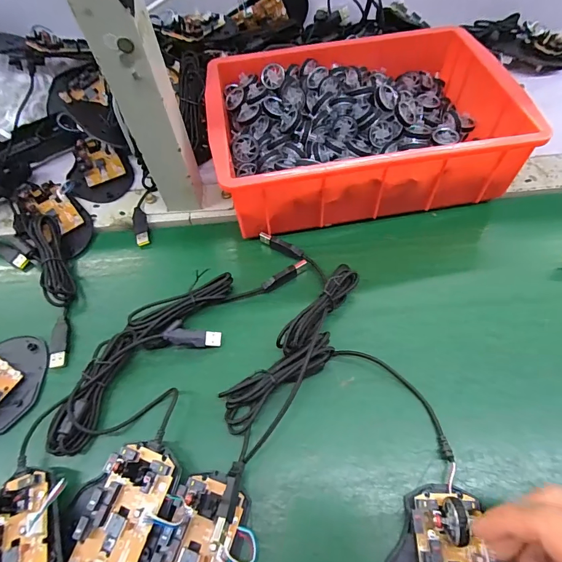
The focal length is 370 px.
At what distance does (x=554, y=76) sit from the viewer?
494 millimetres

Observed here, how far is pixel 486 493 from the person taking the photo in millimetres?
258

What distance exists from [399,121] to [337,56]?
0.398 feet

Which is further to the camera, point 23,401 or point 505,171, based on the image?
point 505,171

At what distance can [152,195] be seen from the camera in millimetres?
409

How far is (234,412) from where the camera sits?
29.1cm

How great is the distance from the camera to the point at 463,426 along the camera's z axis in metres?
0.280

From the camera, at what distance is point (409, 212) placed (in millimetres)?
388

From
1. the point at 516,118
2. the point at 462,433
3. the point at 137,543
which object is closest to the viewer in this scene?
the point at 137,543

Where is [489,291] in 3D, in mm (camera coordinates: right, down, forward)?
(187, 9, 335)

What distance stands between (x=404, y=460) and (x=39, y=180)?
1.551 feet

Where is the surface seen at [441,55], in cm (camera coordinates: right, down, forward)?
(18.8, -26.4, 43.6)

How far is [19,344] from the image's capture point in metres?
0.334

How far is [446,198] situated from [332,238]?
4.69 inches

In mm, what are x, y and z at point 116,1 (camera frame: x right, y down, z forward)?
(-103, -176, 234)

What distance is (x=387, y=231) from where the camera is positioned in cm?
38.2

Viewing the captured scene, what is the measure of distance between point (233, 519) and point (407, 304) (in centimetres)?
21.7

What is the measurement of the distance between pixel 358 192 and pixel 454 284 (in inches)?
4.83

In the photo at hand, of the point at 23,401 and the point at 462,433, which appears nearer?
the point at 462,433

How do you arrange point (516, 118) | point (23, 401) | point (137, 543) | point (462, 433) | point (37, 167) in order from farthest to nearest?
point (37, 167)
point (516, 118)
point (23, 401)
point (462, 433)
point (137, 543)

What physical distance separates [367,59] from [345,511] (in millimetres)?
454

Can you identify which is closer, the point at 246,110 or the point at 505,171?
the point at 505,171

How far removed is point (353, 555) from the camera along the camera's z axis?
246 mm
